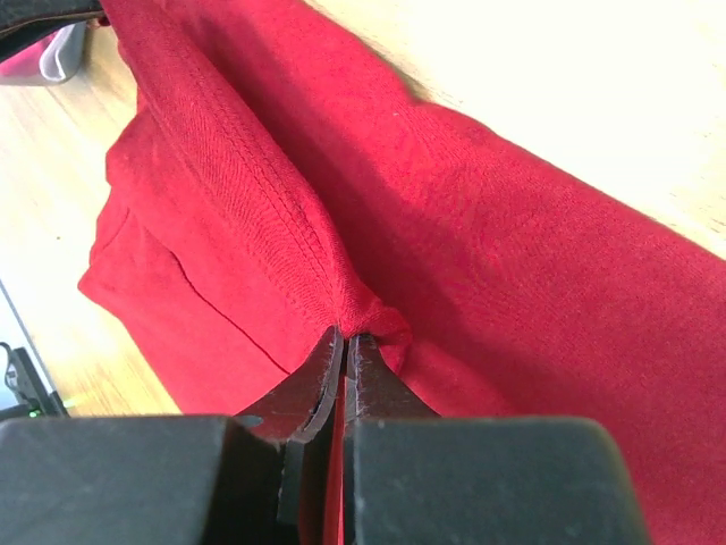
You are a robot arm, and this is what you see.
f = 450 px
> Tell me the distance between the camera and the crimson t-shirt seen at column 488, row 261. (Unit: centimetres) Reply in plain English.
Around 14.3 cm.
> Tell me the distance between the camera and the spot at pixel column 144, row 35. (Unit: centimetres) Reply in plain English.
Around 16.9 cm.
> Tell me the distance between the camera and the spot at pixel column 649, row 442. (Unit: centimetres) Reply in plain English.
Around 12.4 cm.
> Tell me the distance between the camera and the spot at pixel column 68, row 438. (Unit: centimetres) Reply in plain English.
Around 3.3 cm.
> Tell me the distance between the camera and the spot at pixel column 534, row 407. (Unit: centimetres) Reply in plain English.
Around 14.2 cm.
